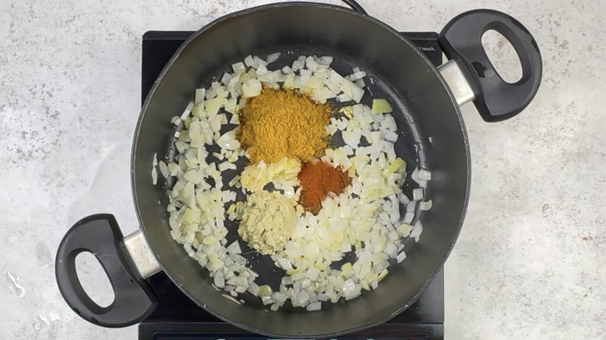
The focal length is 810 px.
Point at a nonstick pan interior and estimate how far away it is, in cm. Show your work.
Location: (373, 91)
Edge pixels: (200, 268), (382, 79)
Apparent size = sqrt((382 - 200)^2 + (268 - 79)^2) = 262 px
Actual size ≈ 24.1 cm
Distance from the camera = focal length * actual size / apparent size = 810 * 24.1 / 262 = 74.5 cm
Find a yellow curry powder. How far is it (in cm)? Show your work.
Location: (283, 126)
Edge pixels: (240, 127), (328, 123)
Apparent size = sqrt((328 - 240)^2 + (127 - 123)^2) = 88 px
Actual size ≈ 7.6 cm
Distance from the camera = focal length * actual size / apparent size = 810 * 7.6 / 88 = 70.0 cm
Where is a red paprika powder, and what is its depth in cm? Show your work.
Location: (320, 183)
Edge pixels: (299, 202), (339, 167)
Apparent size = sqrt((339 - 299)^2 + (202 - 167)^2) = 53 px
Actual size ≈ 4.7 cm
Distance from the camera = focal length * actual size / apparent size = 810 * 4.7 / 53 = 71.8 cm
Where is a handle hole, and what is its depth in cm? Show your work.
Location: (94, 279)
Edge pixels: (80, 253), (108, 305)
Apparent size = sqrt((108 - 80)^2 + (305 - 253)^2) = 59 px
Actual size ≈ 5.2 cm
Distance from the camera = focal length * actual size / apparent size = 810 * 5.2 / 59 = 71.4 cm
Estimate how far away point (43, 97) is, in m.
0.721
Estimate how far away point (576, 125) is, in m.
0.737
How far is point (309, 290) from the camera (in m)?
0.720
